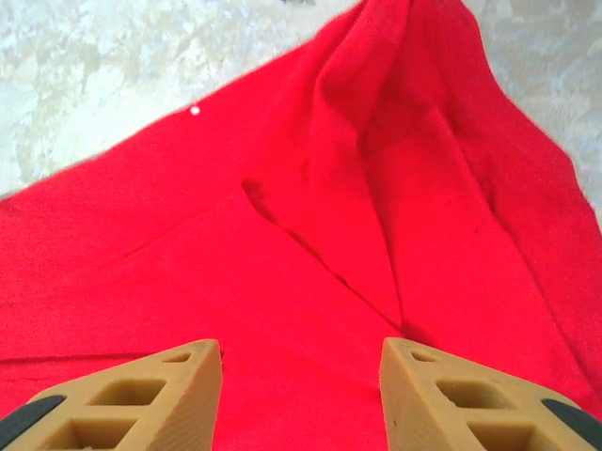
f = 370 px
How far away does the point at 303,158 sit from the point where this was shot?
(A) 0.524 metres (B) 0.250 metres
(B)
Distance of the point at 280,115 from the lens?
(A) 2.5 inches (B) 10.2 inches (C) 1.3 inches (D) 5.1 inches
(B)
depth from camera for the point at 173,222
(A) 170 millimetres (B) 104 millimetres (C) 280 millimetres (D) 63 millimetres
(C)
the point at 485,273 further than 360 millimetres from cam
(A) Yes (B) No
(B)
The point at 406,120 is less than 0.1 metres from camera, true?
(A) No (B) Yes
(A)
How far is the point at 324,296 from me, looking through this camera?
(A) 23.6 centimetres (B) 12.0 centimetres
(A)
